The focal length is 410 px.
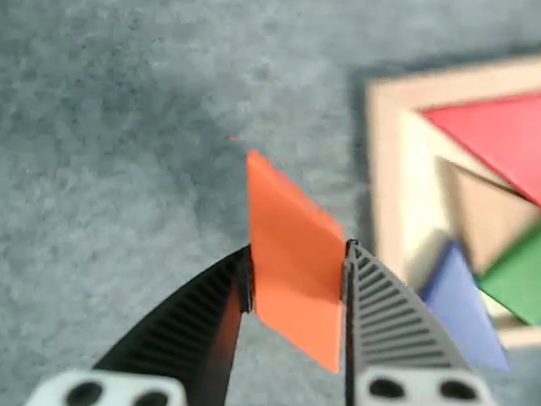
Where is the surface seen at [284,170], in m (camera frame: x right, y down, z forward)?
(0.005, -0.012, 0.153)

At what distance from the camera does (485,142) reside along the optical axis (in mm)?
135

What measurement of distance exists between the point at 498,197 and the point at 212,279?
105 millimetres

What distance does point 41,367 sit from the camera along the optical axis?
20.6cm

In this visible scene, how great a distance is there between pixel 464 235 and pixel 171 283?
12.1cm

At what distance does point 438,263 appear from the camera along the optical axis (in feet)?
0.541

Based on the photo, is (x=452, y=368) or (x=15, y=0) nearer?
(x=452, y=368)

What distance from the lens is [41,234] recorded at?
6.70 inches

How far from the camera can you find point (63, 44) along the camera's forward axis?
13.5 centimetres

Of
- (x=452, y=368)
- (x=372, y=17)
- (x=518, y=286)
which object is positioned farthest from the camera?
(x=518, y=286)

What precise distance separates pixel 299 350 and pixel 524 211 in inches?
4.40

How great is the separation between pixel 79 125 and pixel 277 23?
7.8 centimetres

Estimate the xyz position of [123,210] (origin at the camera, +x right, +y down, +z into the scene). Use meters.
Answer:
(-0.058, 0.003, 0.164)

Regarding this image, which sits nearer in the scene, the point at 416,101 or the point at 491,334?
the point at 416,101

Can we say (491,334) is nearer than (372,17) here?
No

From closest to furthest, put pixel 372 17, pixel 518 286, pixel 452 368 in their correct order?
pixel 452 368, pixel 372 17, pixel 518 286

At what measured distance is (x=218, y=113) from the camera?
0.144m

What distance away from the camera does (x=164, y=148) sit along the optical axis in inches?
5.93

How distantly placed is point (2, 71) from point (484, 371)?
233 mm

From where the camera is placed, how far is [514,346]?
187mm

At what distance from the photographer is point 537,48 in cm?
13.0

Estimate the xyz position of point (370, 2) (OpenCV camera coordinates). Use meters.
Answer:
(0.030, -0.061, 0.125)
